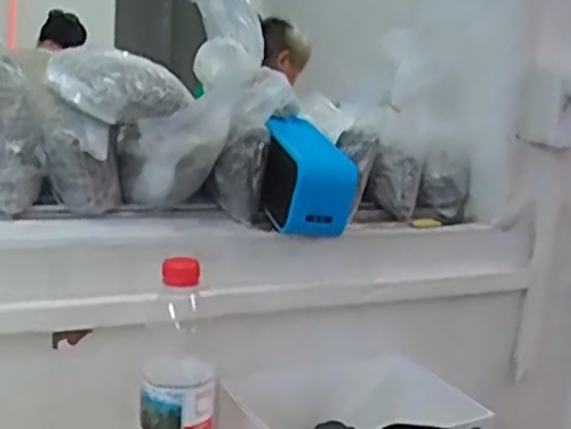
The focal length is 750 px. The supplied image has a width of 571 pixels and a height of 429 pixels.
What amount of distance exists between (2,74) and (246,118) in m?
0.246

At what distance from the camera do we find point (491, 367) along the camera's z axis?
938 millimetres

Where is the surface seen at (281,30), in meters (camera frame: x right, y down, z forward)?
(-0.011, -0.569, 2.326)

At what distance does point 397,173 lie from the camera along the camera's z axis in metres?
0.847

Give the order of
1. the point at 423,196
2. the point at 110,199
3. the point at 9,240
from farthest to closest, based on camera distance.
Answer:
the point at 423,196 > the point at 110,199 > the point at 9,240

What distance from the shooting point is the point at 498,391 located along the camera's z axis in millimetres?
952

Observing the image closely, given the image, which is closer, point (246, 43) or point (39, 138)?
point (39, 138)

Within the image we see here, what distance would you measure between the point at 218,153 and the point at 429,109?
1.142ft

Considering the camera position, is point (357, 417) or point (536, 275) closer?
point (357, 417)

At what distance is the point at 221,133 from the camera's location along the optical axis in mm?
727

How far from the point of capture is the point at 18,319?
63.9cm

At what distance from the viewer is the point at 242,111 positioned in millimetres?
787

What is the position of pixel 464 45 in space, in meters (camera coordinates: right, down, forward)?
(0.201, -0.190, 0.843)

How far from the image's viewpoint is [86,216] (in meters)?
0.699

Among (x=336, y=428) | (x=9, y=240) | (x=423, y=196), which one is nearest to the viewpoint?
(x=9, y=240)

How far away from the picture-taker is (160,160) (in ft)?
2.296

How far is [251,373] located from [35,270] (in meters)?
0.240

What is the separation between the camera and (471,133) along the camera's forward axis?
91.1cm

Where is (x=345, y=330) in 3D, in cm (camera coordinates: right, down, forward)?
(6.4, 12.5, 81.1)

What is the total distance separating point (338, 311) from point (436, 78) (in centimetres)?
32.3

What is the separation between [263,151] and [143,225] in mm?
153

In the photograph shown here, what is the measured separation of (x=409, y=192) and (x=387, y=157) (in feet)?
0.185

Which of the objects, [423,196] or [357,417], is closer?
[357,417]
